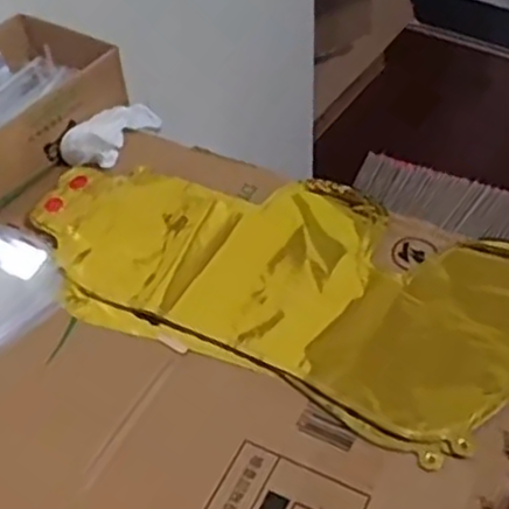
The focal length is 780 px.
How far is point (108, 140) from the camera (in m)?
0.715
